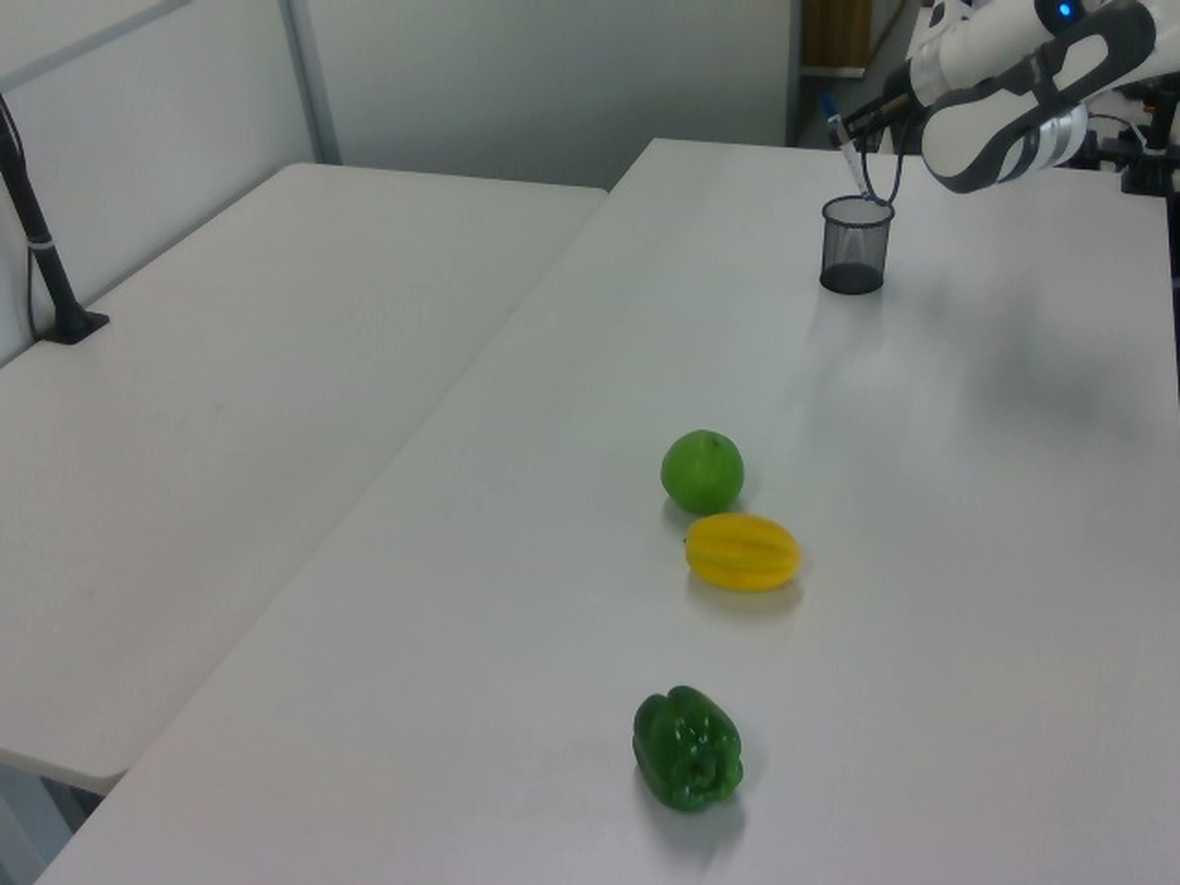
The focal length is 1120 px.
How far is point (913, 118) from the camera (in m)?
1.28
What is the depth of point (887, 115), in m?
1.29
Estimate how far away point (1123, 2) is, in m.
0.96
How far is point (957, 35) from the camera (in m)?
1.18
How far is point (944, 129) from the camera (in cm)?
110.7
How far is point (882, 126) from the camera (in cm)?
133.2
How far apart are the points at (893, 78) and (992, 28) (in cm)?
16.3
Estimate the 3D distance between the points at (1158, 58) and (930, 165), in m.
0.23
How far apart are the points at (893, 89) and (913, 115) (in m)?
0.04
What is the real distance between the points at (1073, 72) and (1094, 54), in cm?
2.3
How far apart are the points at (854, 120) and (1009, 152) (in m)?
0.26
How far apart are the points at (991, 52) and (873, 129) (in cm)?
22.2
